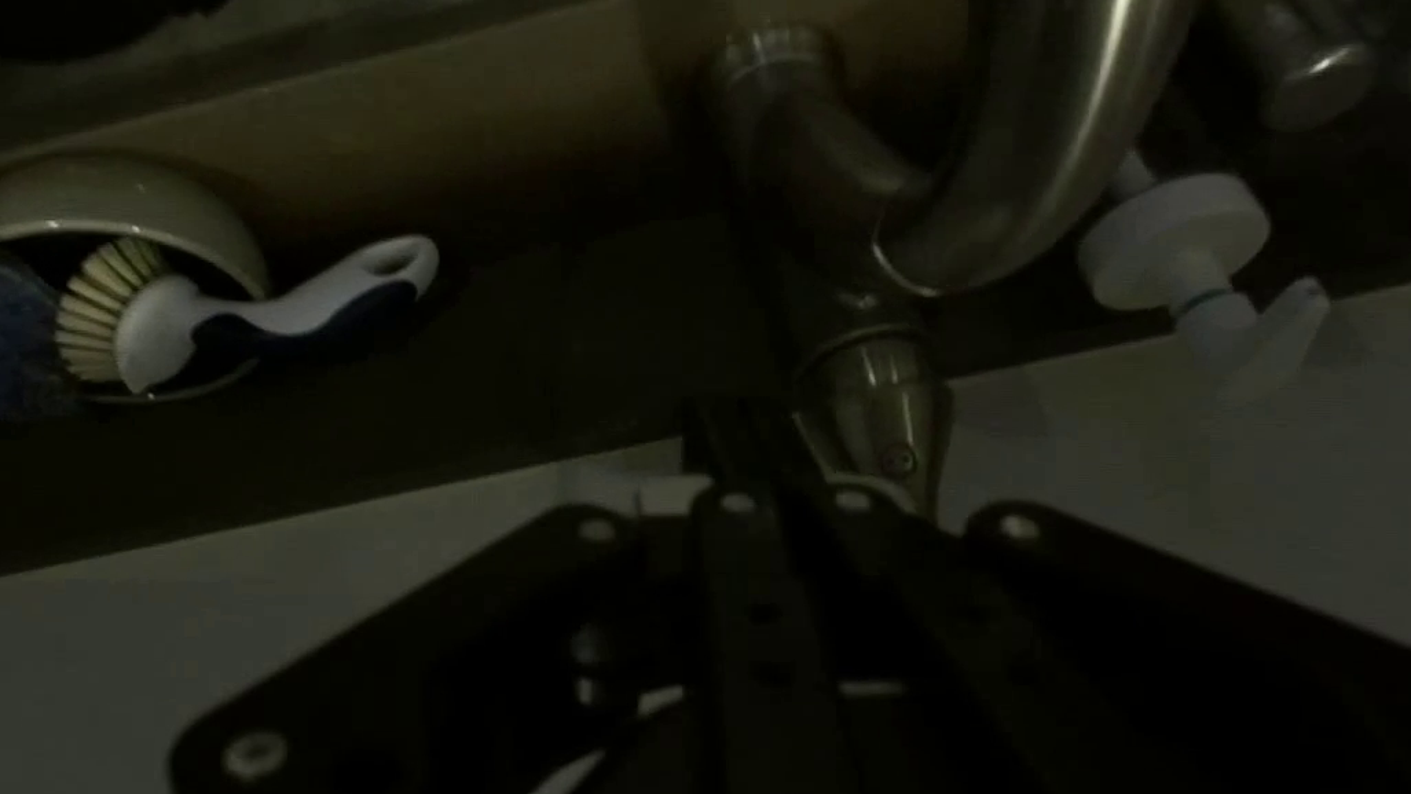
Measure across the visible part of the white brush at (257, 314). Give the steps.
Real size ≈ 13.2 cm
Edge pixels: (58, 316), (395, 314)
Apparent size = √((395 − 58)² + (316 − 314)²) = 337 px
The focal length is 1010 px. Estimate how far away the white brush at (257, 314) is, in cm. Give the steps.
Distance = focal length × real size ÷ apparent size = 1010 × 13.2 ÷ 337 = 39.6 cm
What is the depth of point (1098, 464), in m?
0.415
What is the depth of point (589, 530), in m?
0.121
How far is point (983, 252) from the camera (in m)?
0.224
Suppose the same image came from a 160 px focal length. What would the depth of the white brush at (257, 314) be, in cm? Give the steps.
Distance = focal length × real size ÷ apparent size = 160 × 13.2 ÷ 337 = 6.3 cm
